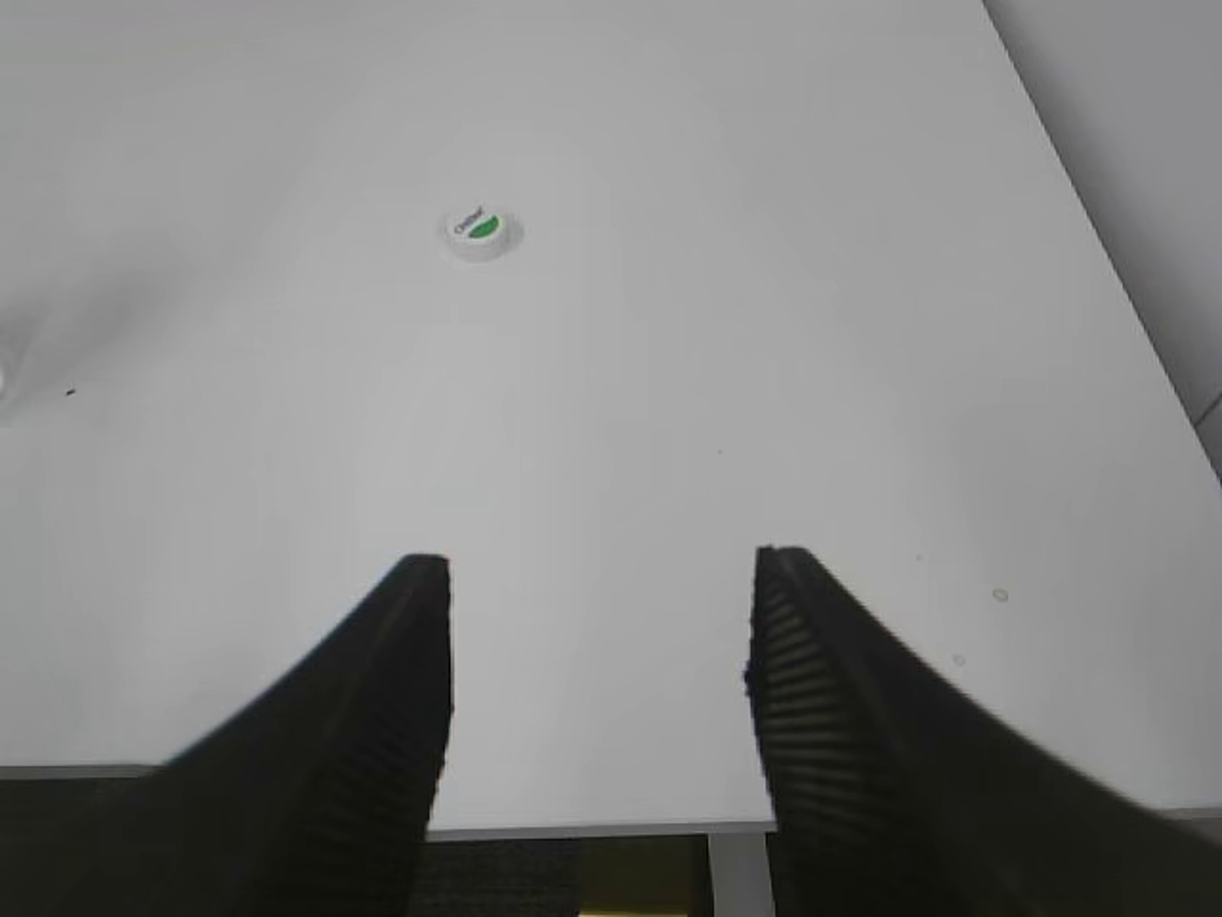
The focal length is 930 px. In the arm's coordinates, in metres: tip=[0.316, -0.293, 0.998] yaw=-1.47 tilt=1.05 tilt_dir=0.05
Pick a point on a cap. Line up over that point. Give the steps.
Cap: pixel (478, 228)
Spot straight below the gripper: (539, 909)
Offset right in the image ≈ -0.039 m
Offset up in the image ≈ 0.304 m
Image right, in the arm's axes = (cos(yaw), sin(yaw)) = (cos(-1.47), sin(-1.47)) = (0.101, -0.995)
Image up, in the arm's axes = (-sin(yaw), cos(yaw)) = (0.995, 0.101)
Move = offset right × image right + offset up × image up = -0.039 × (0.101, -0.995) + 0.304 × (0.995, 0.101) = (0.299, 0.070) m
Target = tip + move = (0.316, -0.293) + (0.299, 0.070) = (0.615, -0.223) m
Distance to move = √(0.299² + 0.070²) = 0.307 m
Lined up before moving (within 0.02 m)? 0.307 ≥ 0.02, so no
